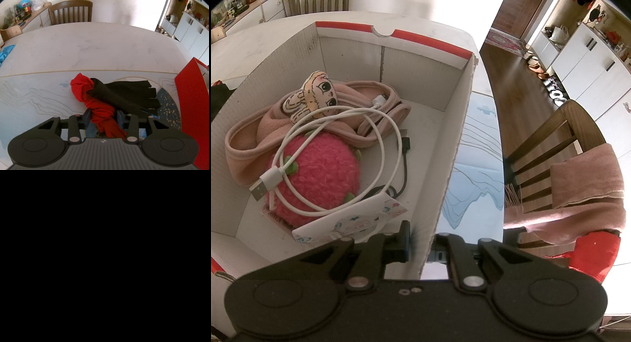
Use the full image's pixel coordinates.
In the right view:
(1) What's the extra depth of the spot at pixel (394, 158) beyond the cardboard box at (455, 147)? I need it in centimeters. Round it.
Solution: About 11 cm
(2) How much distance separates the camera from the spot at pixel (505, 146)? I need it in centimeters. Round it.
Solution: About 125 cm
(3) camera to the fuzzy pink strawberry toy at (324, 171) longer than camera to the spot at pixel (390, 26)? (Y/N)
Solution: N
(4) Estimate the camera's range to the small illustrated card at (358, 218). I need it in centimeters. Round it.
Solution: About 13 cm
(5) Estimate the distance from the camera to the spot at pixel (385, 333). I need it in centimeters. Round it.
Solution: About 4 cm
